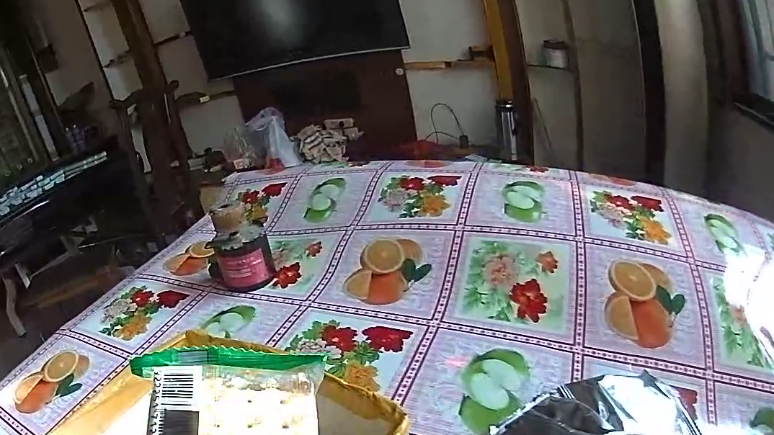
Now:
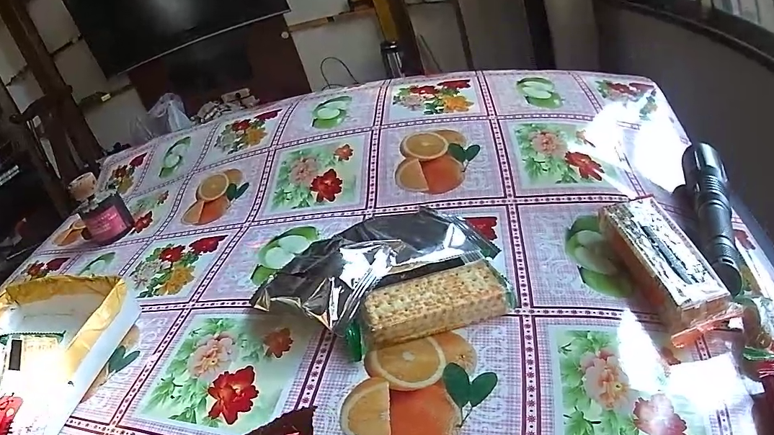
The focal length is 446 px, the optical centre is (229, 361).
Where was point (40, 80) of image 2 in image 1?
[140, 68]
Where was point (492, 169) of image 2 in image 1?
[696, 331]
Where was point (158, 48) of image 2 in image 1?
[267, 59]
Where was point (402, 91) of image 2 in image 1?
[596, 195]
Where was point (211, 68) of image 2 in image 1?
[318, 90]
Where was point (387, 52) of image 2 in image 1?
[501, 111]
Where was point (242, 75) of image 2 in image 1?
[349, 103]
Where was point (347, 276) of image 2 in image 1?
out of view
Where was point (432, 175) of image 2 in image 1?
[642, 322]
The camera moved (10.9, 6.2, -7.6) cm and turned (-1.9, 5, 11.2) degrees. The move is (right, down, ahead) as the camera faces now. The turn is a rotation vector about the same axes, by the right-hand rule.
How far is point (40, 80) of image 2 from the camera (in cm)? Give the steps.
Same point in image 1: (140, 68)
Lens distortion: too large to triangulate
Estimated depth: about 239.1 cm
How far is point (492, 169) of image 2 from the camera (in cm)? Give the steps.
Same point in image 1: (696, 331)
Lens distortion: too large to triangulate
Estimated depth: about 29.7 cm
